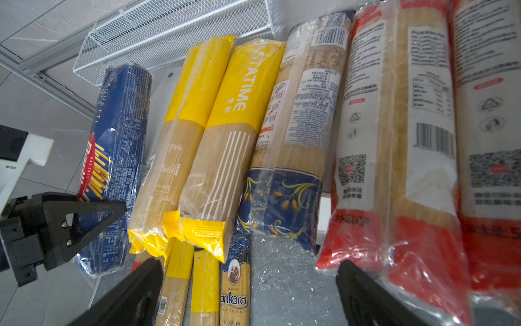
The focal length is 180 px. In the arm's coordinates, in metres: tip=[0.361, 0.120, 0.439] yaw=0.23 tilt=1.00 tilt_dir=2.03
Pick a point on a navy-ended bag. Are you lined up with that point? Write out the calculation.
Navy-ended bag: pixel (296, 141)
Where the gripper would land, going straight down: (305, 268)
Gap right in the picture ≈ 0.031 m, ignoring height (the point only appears left of the landing spot because of the viewpoint)
Gap up in the picture ≈ 0.094 m
Picture right, in the arm's axes = (cos(yaw), sin(yaw)) = (cos(0.23), sin(0.23)) = (0.974, 0.228)
Picture up, in the arm's axes = (-sin(yaw), cos(yaw)) = (-0.228, 0.974)
Move = gap right * picture right + gap up * picture up = 0.031 * (0.974, 0.228) + 0.094 * (-0.228, 0.974) = (0.009, 0.099) m
Goal = tip + move = (0.361, 0.120) + (0.009, 0.099) = (0.370, 0.219) m
Distance to move = sqrt(0.009^2 + 0.099^2) = 0.099 m
Lined up (within 0.02 m)? 0.099 >= 0.02, so no
